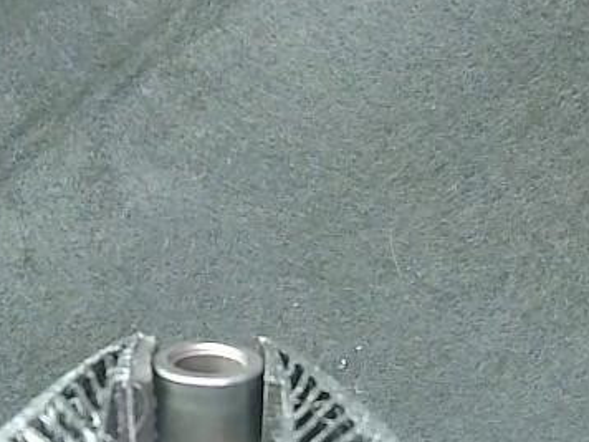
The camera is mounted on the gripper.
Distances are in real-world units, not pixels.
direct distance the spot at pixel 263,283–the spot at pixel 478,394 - 2.4 inches
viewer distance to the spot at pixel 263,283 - 8.1 inches
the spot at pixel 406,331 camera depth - 7.9 inches
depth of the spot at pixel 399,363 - 7.8 inches
